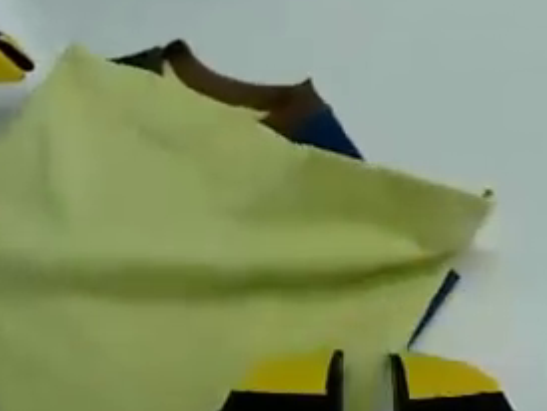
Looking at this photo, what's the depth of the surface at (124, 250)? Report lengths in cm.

17.9 cm

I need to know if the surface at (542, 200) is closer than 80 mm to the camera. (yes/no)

no

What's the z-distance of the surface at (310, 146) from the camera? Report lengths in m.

0.194 m

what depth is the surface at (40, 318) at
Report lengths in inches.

6.9 in

